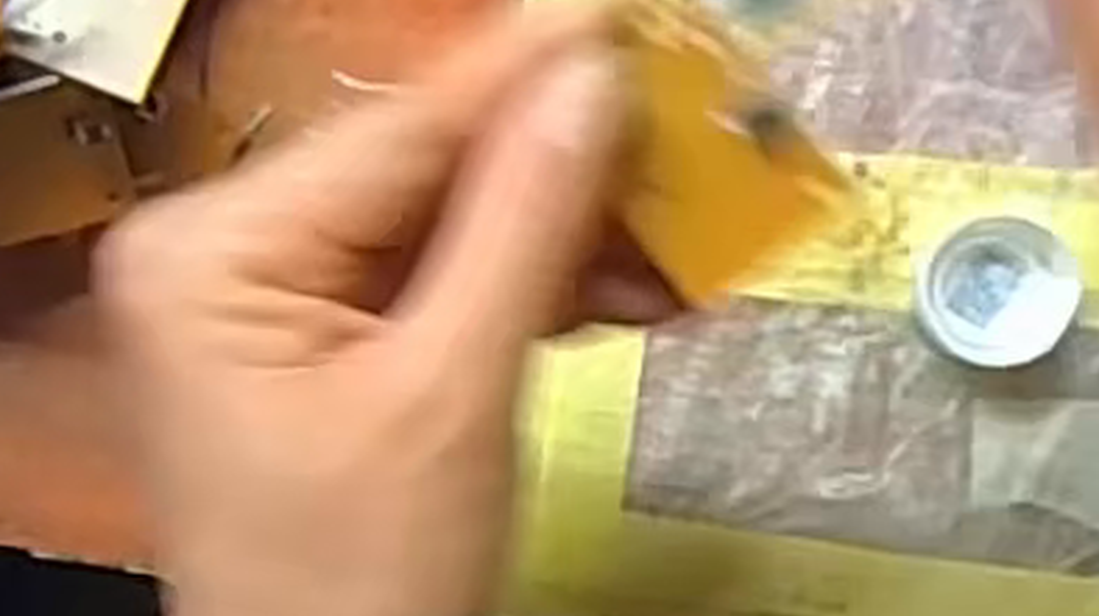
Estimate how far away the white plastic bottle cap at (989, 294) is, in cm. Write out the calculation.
Edges: (914, 293), (1083, 293)
Physical span ~ 3.5 cm
Span in the image = 1083 - 914 = 169 px
Focal length ~ 1680 px
Depth = focal length * physical span / span in the image = 1680 * 3.5 / 169 = 34.8 cm
